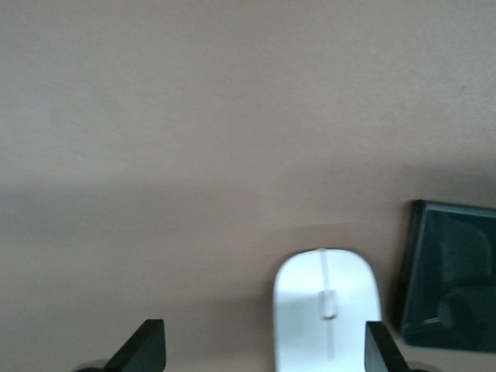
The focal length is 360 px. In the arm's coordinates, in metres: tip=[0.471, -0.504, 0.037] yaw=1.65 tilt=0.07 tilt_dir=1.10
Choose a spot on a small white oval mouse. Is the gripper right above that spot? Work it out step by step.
Small white oval mouse: pixel (325, 302)
Spot straight below the gripper: (265, 307)
Gap right in the image ≈ 0.032 m
Gap up in the image ≈ 0.010 m
Image right, in the arm's axes = (cos(yaw), sin(yaw)) = (cos(1.65), sin(1.65)) = (-0.079, 0.997)
Image up, in the arm's axes = (-sin(yaw), cos(yaw)) = (-0.997, -0.079)
Move = gap right × image right + gap up × image up = 0.032 × (-0.079, 0.997) + 0.010 × (-0.997, -0.079) = (-0.012, 0.031) m
New position = tip + move = (0.471, -0.504) + (-0.012, 0.031) = (0.459, -0.473) m
Length of the move = √((-0.012)² + 0.031²) = 0.033 m
Lined up (within 0.02 m)? 0.033 ≥ 0.02, so no
